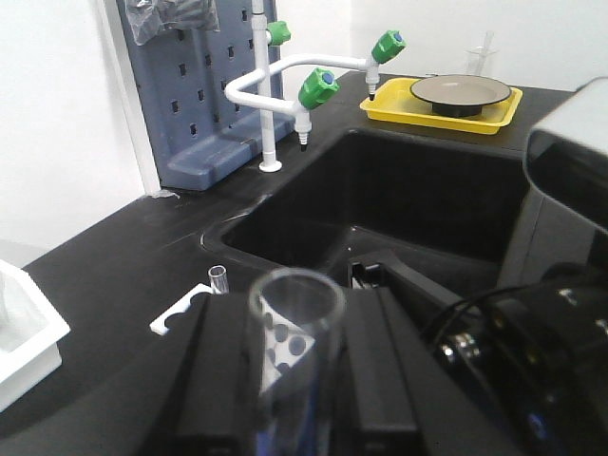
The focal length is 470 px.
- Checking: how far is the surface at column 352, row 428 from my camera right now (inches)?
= 3.0
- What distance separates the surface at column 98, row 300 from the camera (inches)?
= 24.3
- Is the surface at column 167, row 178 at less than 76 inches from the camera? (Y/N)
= Y.
